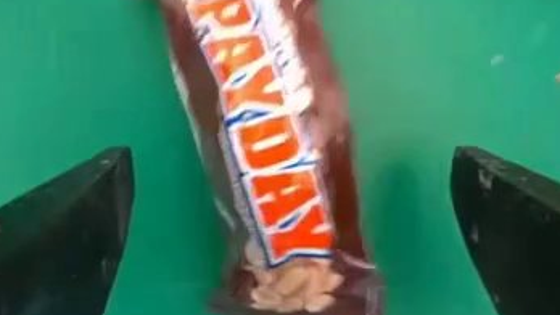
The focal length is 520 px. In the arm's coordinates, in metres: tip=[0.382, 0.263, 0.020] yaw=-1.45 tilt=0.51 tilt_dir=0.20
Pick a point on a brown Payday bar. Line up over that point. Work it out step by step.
Brown Payday bar: at (263, 135)
Spot straight below the gripper: (293, 172)
Offset right in the image ≈ -0.007 m
Offset up in the image ≈ 0.008 m
Image right, in the arm's axes = (cos(yaw), sin(yaw)) = (cos(-1.45), sin(-1.45)) = (0.121, -0.993)
Image up, in the arm's axes = (-sin(yaw), cos(yaw)) = (0.993, 0.121)
Move = offset right × image right + offset up × image up = -0.007 × (0.121, -0.993) + 0.008 × (0.993, 0.121) = (0.007, 0.008) m
Goal = tip + move = (0.382, 0.263) + (0.007, 0.008) = (0.389, 0.271) m
Length of the move = √(0.007² + 0.008²) = 0.011 m
Lined up already (within 0.02 m)? 0.011 < 0.02, so yes
